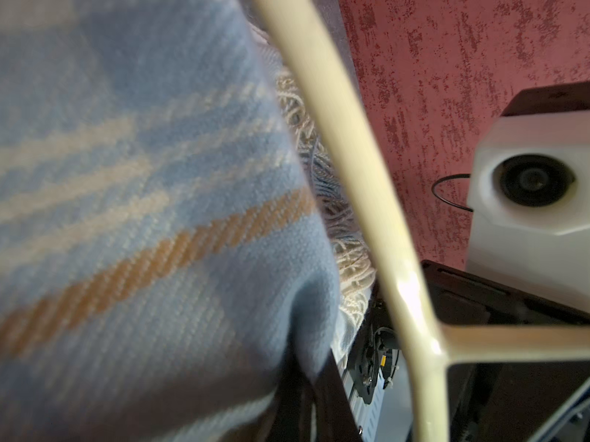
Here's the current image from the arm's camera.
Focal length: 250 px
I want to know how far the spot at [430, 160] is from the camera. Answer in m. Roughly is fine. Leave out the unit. 0.53
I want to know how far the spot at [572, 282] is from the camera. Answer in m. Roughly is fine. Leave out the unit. 0.09
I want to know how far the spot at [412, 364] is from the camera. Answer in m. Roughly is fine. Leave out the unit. 0.06
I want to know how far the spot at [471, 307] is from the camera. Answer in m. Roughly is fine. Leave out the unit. 0.11
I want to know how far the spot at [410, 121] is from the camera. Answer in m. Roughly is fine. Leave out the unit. 0.52
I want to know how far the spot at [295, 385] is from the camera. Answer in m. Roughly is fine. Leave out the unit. 0.07
